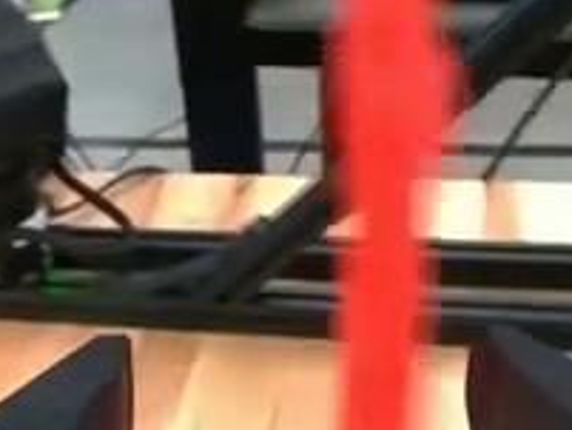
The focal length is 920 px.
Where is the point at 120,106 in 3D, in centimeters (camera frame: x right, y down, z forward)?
(-50.6, -32.9, 278.0)

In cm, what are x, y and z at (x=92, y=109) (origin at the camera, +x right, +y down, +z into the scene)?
(-59.3, -32.0, 277.6)

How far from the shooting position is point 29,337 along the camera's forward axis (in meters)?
0.511

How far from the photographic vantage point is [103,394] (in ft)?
0.284

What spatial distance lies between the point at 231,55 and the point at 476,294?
0.407 metres

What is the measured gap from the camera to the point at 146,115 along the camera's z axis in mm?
2745

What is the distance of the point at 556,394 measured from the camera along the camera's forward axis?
8.7cm

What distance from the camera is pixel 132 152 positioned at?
2.497 metres

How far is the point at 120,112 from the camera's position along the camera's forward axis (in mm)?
2758

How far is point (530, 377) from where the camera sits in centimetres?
9.1

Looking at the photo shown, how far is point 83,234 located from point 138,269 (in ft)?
0.139

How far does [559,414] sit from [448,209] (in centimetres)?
52.4

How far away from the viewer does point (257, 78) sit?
846 mm

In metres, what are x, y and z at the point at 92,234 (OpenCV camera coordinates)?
(-0.119, 0.012, 0.559)

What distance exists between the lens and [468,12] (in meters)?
0.779
